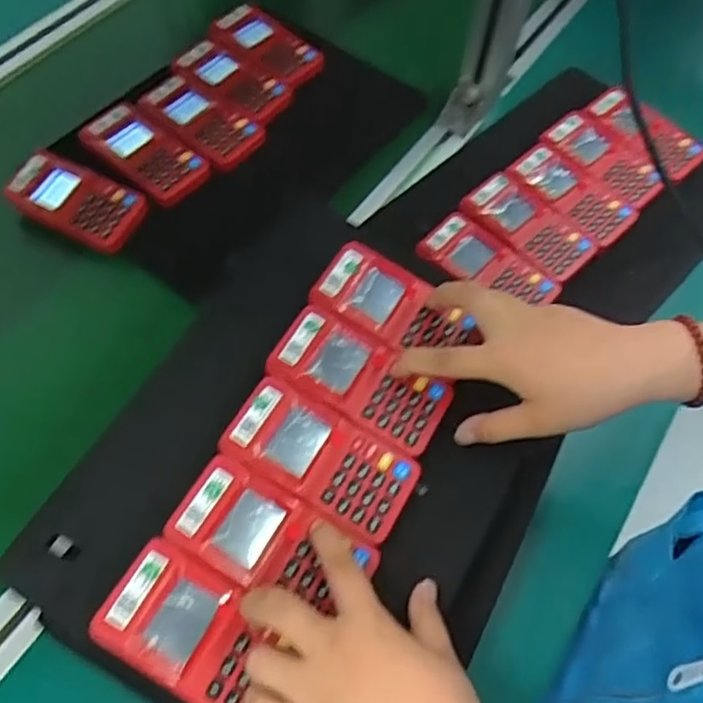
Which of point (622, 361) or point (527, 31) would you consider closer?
point (622, 361)

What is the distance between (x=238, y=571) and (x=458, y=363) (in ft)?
0.612

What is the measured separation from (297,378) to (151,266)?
0.248 metres

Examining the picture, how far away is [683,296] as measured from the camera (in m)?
0.576

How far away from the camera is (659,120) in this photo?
0.631 metres

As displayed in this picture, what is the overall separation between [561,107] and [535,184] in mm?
193

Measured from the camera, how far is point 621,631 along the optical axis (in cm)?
41.7

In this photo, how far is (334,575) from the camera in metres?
0.356

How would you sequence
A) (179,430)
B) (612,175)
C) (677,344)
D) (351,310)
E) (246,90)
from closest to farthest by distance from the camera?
(677,344)
(351,310)
(179,430)
(612,175)
(246,90)

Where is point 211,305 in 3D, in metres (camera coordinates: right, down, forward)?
(-0.113, -0.037, 0.524)

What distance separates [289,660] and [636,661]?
0.659 ft

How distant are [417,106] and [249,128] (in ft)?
0.664

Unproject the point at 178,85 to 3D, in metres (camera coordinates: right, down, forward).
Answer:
(-0.180, -0.276, 0.679)

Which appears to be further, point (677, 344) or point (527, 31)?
point (527, 31)

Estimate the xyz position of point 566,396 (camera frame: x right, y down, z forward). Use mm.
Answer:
(128, 27, 388)

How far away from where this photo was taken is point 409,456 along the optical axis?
0.429 meters

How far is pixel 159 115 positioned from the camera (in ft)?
2.125

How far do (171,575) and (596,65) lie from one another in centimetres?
70.8

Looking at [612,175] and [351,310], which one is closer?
[351,310]

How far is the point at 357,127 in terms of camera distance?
2.559 feet

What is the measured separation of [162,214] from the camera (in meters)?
0.591

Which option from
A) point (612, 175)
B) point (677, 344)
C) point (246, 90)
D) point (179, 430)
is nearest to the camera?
point (677, 344)

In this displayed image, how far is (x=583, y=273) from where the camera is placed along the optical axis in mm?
569
